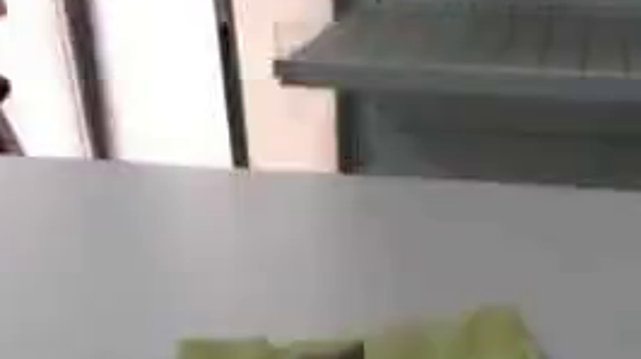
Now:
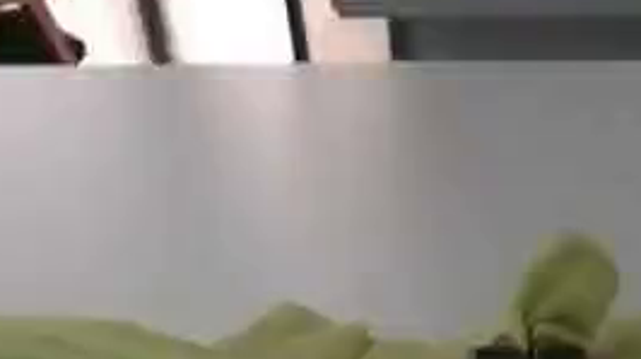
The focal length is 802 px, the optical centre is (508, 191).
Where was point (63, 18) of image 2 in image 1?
out of view
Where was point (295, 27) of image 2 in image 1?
[231, 97]
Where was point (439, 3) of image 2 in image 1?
[391, 79]
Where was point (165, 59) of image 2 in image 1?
[97, 104]
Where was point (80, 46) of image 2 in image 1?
[4, 87]
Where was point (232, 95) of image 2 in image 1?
[136, 210]
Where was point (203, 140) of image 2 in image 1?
[89, 280]
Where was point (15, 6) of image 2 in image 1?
out of view
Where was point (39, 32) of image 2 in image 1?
out of view
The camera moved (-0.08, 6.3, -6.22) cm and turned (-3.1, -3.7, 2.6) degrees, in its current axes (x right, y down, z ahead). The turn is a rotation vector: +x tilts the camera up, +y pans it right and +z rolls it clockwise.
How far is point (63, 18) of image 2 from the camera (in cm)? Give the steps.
Same point in image 1: out of view, so can't triangulate
Depth by eye ≈ 195.9 cm
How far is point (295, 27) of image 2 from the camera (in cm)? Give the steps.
Same point in image 1: (231, 97)
Lens distortion: small
Without the rotation = (231, 97) rotated by (3.1, 3.7, -2.6) degrees = (281, 66)
Shift in y = 66 - 27 = 39 px
Pixels from centre = 66 - 191 = -125 px
Depth = (focal length × move down - pixels from centre × move ahead) / shift = (802 × 6.3 - (-125) × (-6.22)) / 39 = (5052.6 - 777.5) / 39 = 4275.1 / 39 = 109.6 cm
